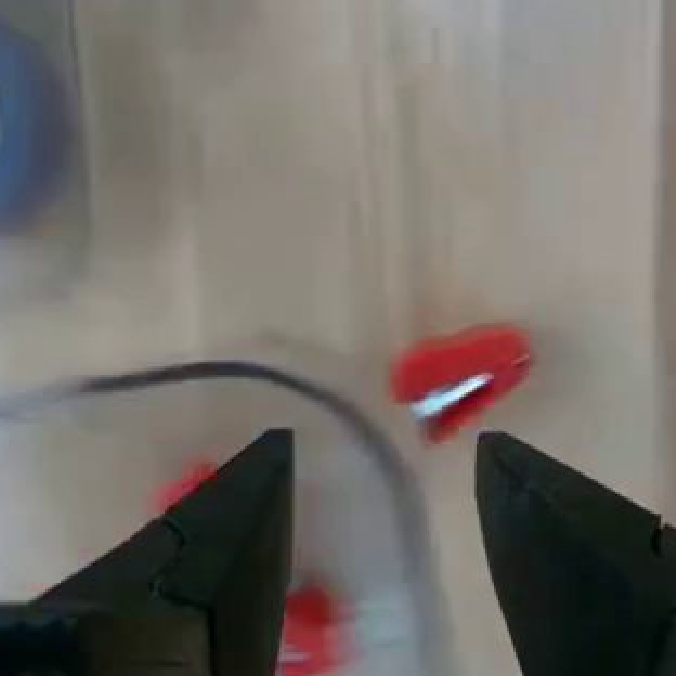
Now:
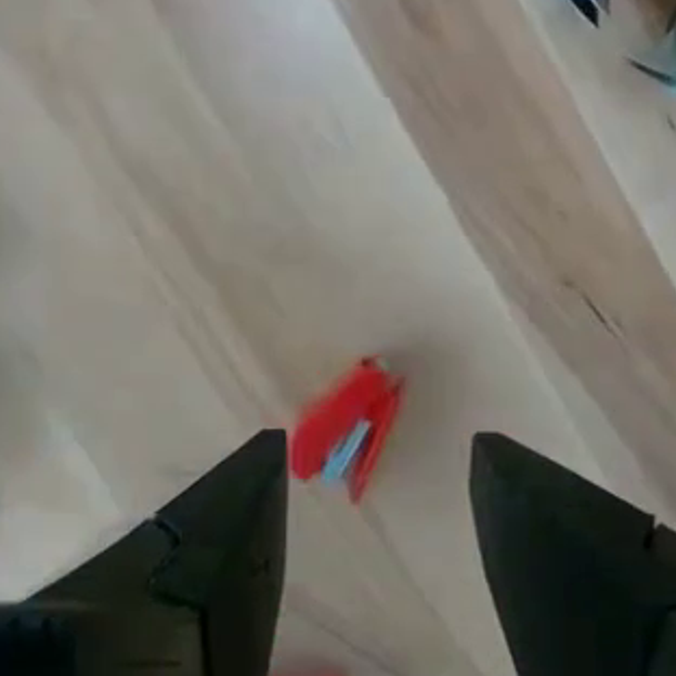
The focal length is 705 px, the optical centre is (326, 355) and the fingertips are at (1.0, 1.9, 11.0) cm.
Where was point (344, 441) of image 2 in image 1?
[451, 387]
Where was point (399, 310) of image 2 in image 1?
[560, 296]
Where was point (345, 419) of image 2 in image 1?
[462, 369]
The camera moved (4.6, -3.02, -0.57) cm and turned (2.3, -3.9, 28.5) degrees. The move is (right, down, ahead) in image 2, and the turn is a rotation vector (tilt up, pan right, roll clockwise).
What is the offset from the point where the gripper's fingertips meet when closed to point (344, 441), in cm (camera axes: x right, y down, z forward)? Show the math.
Same point in image 1: (451, 387)
Lens distortion: small
With the camera's turn undone = (451, 387) rotated by (-2.3, 3.9, -28.5) degrees = (506, 339)
Disparity in x = 506 - 344 = 162 px
Pixels from centre = 506 - 326 = 180 px
Depth = (focal length * move right - pixels from centre * move ahead) / disparity = (705 * 4.6 - 180 * (-0.57)) / 162 = (3243 - (-102.6)) / 162 = 3345.6 / 162 = 20.7 cm
Right of the camera = (x - centre x) * depth / focal length = (344 - 326) * 20.7 / 705 = 0.5 cm
Down from the camera = (y - centre y) * depth / focal length = (441 - 355) * 20.7 / 705 = 2.5 cm
Offset = (right, down, depth) - fingertips = (0.5, 2.5, 20.7) - (1.0, 1.9, 11.0) = (-0.5, 0.6, 9.7) cm
Between the fingers? no
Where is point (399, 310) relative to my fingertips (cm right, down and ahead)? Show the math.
Same point in image 1: (560, 296)
Lens distortion: small
With the camera's turn undone = (560, 296) rotated by (-2.3, 3.9, -28.5) degrees = (560, 204)
Disparity in x = 560 - 399 = 161 px
Pixels from centre = 560 - 326 = 234 px
Depth = (focal length * move right - pixels from centre * move ahead) / disparity = (705 * 4.6 - 234 * (-0.57)) / 161 = (3243 - (-133.38)) / 161 = 3376.38 / 161 = 21.0 cm
Right of the camera = (x - centre x) * depth / focal length = (399 - 326) * 21.0 / 705 = 2.2 cm
Down from the camera = (y - centre y) * depth / focal length = (310 - 355) * 21.0 / 705 = -1.3 cm
Offset = (right, down, depth) - fingertips = (2.2, -1.3, 21.0) - (1.0, 1.9, 11.0) = (1.2, -3.2, 10.0) cm
Between the fingers? no
